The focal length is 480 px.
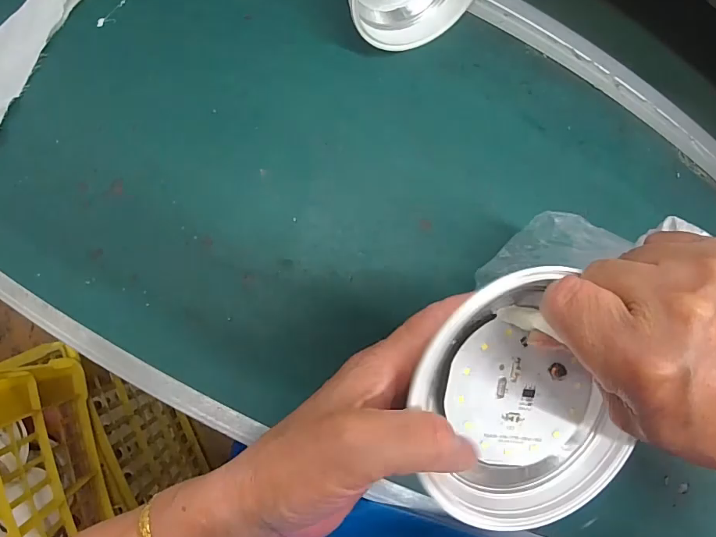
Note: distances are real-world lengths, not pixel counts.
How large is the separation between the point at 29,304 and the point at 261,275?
0.188 metres

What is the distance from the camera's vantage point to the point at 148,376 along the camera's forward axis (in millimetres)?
306

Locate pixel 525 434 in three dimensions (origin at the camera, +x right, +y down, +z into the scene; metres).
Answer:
(0.082, 0.081, 0.214)

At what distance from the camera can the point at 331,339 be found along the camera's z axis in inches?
12.81

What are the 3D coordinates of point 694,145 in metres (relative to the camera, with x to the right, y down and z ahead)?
(0.323, -0.125, 0.368)

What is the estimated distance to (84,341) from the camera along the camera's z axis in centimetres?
30.5

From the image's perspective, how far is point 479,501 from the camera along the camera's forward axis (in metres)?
0.193

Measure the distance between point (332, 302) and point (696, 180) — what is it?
1.175 feet

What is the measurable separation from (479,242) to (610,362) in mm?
212

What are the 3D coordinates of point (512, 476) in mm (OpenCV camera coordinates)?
(75, 100, 208)

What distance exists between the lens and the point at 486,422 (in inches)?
8.39

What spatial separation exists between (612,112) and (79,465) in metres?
0.785

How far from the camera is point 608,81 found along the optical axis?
363 millimetres

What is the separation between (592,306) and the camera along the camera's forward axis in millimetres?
148

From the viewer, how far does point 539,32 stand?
0.361 metres

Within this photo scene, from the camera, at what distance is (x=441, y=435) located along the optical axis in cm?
15.7
